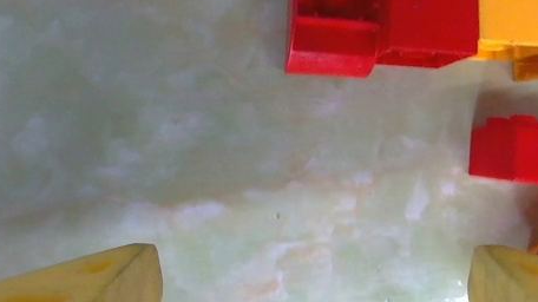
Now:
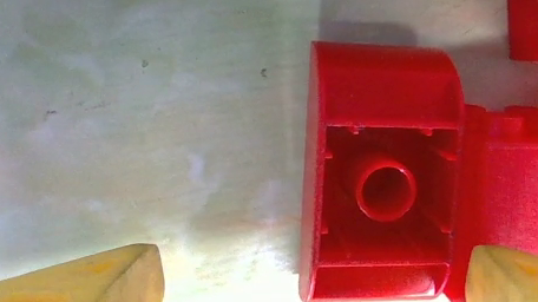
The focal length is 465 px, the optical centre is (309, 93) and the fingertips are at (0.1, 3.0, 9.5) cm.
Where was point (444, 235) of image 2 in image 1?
[376, 8]
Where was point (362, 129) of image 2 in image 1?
out of view
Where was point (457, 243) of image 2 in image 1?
[383, 14]
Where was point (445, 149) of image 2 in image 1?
out of view
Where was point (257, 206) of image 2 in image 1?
[257, 20]
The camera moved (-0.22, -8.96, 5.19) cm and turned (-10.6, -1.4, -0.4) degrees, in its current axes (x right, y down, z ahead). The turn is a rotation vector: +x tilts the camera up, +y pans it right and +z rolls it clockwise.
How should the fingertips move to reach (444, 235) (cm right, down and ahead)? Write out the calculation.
Match in image 1: (376, 8)
Lens distortion: small
With the camera's turn undone = (376, 8) rotated by (10.6, 1.4, 0.4) degrees = (393, -85)
Parallax in y = -85 - 235 = -320 px
Pixels from centre = -85 - 93 = -178 px
Depth = (focal length * move down - pixels from centre * move ahead) / parallax = (465 * (-8.96) - (-178) * 5.19) / (-320) = (-4166.4 - (-923.82)) / (-320) = -3242.58 / (-320) = 10.1 cm
Right of the camera = (x - centre x) * depth / focal length = (444 - 309) * 10.1 / 465 = 2.9 cm
Down from the camera = (y - centre y) * depth / focal length = (235 - 93) * 10.1 / 465 = 3.1 cm
From the fingertips = (right, down, depth) - fingertips = (2.9, 3.1, 10.1) - (0.1, 3.0, 9.5) = (2.8, 0.1, 0.6) cm
Is that point where the fingertips would close? maybe
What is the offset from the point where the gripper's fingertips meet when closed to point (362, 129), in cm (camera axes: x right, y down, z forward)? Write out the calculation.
Match in image 1: out of view, so can't triangulate
Depth: about 10.5 cm
Right of the camera = (x - centre x) * depth / focal length = (362 - 309) * 10.5 / 465 = 1.2 cm
Down from the camera = (y - centre y) * depth / focal length = (129 - 93) * 10.5 / 465 = 0.8 cm
From the fingertips = (right, down, depth) - fingertips = (1.2, 0.8, 10.5) - (0.1, 3.0, 9.5) = (1.1, -2.2, 1.0) cm
Is that point where the fingertips would close? no
